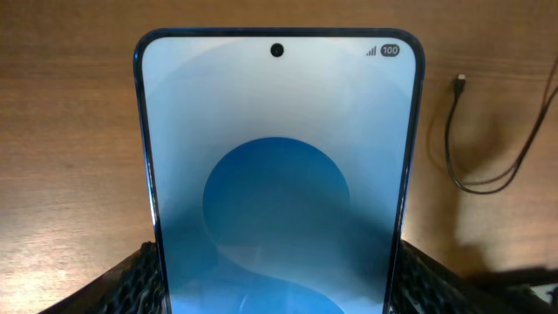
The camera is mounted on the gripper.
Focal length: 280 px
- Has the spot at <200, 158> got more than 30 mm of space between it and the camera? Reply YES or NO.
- YES.
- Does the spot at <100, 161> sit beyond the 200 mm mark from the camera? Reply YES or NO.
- YES.
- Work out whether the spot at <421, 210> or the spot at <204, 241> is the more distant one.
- Of the spot at <421, 210> and the spot at <204, 241>, the more distant from the viewpoint is the spot at <421, 210>.
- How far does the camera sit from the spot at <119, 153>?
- From where the picture was taken, the spot at <119, 153> is about 324 mm away.
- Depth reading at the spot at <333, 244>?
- The scene depth at the spot at <333, 244> is 88 mm.
